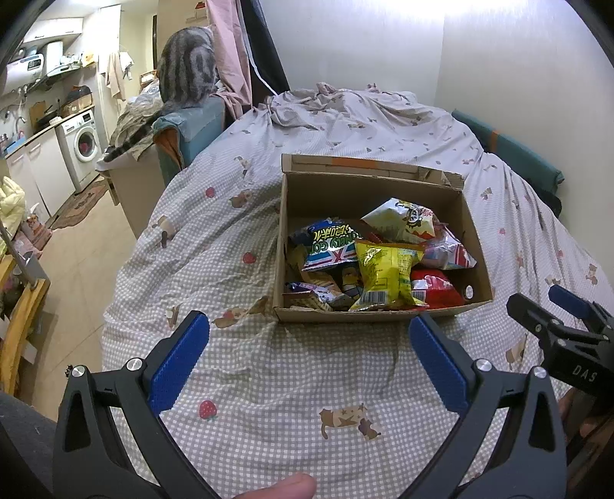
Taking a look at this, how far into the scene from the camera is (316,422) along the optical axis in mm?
200

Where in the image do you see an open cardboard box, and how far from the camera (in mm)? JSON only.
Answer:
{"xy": [476, 246], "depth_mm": 278}

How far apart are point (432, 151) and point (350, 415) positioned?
101.7 centimetres

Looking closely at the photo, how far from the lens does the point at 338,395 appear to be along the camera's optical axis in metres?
0.224

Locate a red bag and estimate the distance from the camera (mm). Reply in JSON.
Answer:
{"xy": [438, 290], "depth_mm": 262}

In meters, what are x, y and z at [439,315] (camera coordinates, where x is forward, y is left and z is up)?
(0.276, -0.178, -0.094)

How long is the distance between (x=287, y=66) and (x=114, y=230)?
5.444 ft

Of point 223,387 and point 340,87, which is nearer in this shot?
point 223,387

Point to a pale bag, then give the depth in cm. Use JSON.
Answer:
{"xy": [403, 221], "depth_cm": 26.8}

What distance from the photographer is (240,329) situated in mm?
271

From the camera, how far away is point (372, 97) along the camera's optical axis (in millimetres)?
1254

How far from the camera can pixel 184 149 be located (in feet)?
1.367

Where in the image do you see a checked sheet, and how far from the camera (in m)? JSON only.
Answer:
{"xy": [269, 384], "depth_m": 0.228}

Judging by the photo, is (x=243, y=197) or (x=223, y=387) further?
(x=243, y=197)

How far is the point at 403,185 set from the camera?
31.2 cm

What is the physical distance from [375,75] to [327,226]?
177.2 centimetres

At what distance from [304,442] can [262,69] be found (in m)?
1.533

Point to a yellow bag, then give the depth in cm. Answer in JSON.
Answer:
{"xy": [388, 276], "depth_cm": 23.3}

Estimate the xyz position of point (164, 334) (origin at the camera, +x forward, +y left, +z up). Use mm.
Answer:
(260, 194, -118)

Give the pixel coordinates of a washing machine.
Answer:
(83, 146)

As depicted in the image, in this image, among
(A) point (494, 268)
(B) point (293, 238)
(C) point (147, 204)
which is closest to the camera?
(B) point (293, 238)

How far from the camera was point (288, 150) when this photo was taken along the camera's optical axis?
2.204 ft

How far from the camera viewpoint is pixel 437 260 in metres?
0.283
